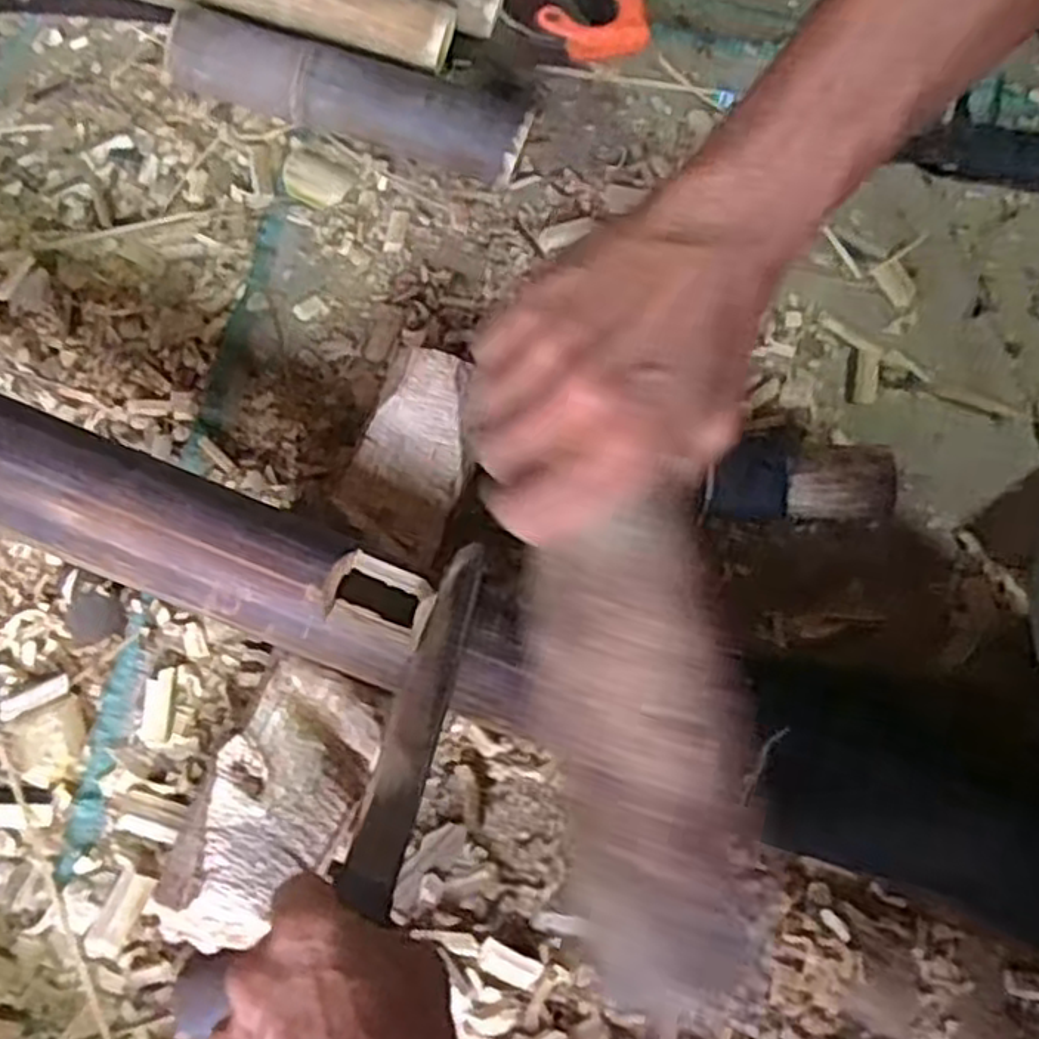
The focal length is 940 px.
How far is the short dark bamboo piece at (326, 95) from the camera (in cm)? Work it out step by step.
Endpoints: (167, 44), (522, 147)
Actual size ≈ 26.9 cm
Apparent size = √((522 − 167)² + (147 − 44)²) = 370 px
Depth = focal length × actual size ÷ apparent size = 940 × 26.9 ÷ 370 = 68.3 cm
